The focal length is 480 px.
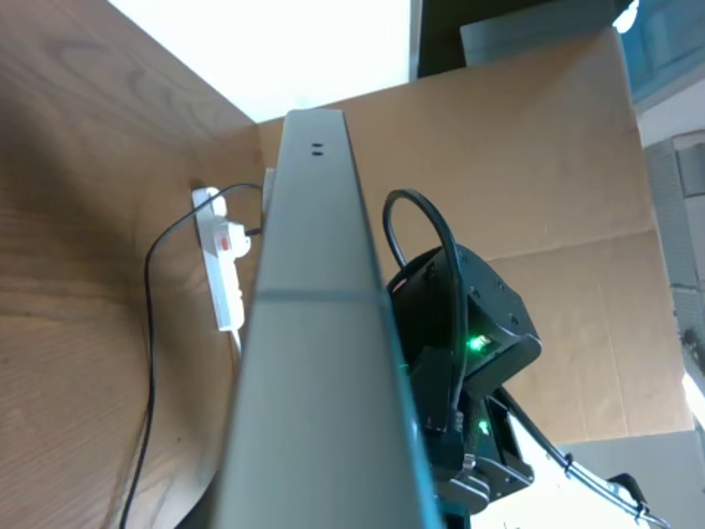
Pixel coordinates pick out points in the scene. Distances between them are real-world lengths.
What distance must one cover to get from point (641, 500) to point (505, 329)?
29.0 centimetres

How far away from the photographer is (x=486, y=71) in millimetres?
1019

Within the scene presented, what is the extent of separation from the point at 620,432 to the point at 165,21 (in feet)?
3.622

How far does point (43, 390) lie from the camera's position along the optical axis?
1.099 feet

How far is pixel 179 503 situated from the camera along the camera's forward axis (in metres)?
0.488

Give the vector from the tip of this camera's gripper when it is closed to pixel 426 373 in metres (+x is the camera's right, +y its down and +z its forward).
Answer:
(0.041, 0.017, 0.129)

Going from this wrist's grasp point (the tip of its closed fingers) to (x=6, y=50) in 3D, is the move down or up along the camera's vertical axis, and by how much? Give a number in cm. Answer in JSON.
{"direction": "up", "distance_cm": 20.5}

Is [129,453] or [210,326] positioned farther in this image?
[210,326]

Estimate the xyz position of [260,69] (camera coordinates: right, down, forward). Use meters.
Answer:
(-0.161, -0.338, 0.820)

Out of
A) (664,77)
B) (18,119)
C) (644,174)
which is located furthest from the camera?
(664,77)

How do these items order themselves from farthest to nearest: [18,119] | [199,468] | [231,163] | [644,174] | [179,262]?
1. [644,174]
2. [231,163]
3. [179,262]
4. [199,468]
5. [18,119]

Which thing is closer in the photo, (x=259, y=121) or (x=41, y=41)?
(x=41, y=41)

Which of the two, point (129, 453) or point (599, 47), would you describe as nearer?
point (129, 453)

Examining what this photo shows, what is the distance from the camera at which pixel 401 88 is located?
1043 mm

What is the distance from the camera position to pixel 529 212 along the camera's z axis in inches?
39.94

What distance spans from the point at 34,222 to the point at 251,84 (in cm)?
60.1

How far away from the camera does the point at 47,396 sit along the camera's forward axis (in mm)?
337

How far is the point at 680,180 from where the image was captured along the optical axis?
3068 mm

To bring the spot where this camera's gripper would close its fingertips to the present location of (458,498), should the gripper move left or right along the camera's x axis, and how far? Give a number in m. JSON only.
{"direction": "right", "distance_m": 0.065}

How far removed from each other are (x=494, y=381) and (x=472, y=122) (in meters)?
0.867

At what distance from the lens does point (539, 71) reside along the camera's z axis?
1.005 metres

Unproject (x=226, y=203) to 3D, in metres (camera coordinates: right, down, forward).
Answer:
(-0.216, -0.104, 0.806)

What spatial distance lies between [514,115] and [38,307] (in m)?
0.943

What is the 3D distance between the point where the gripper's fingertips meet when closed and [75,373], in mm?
355

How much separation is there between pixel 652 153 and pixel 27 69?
11.649 ft

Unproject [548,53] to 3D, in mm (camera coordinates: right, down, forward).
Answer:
(400, -432, 1003)

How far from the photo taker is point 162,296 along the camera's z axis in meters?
0.533
